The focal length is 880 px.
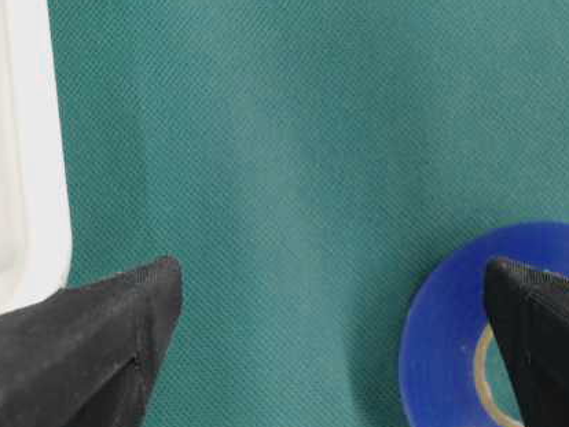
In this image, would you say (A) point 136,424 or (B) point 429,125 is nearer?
(A) point 136,424

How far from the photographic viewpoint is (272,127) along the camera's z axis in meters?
0.241

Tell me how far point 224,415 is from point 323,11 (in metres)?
0.114

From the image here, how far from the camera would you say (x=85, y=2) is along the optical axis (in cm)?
24.8

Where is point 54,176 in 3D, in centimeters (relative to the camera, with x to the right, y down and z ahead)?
(-5.3, -0.8, 20.2)

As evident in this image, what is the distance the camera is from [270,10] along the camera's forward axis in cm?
24.6

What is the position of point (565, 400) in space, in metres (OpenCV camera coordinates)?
(0.044, 0.029, 0.134)

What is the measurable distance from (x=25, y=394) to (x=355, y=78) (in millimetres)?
158

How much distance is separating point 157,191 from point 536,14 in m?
0.115

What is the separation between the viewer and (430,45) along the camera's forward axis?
24.2 cm

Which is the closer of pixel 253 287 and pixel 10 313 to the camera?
pixel 10 313

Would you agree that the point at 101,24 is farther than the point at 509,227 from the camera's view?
Yes

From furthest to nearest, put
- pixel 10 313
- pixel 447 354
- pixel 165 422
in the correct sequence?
pixel 165 422 > pixel 447 354 > pixel 10 313

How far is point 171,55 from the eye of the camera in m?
0.245

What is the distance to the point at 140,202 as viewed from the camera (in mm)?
239

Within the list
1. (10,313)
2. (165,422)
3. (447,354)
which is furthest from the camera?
(165,422)

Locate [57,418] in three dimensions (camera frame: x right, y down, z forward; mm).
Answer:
(-29, 26, 112)

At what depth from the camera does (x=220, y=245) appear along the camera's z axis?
237 millimetres

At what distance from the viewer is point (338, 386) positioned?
0.753 ft

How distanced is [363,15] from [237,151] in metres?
0.052

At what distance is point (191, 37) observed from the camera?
0.245 metres

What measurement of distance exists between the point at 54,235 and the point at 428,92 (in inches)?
4.21

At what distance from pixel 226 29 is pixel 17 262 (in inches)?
3.35
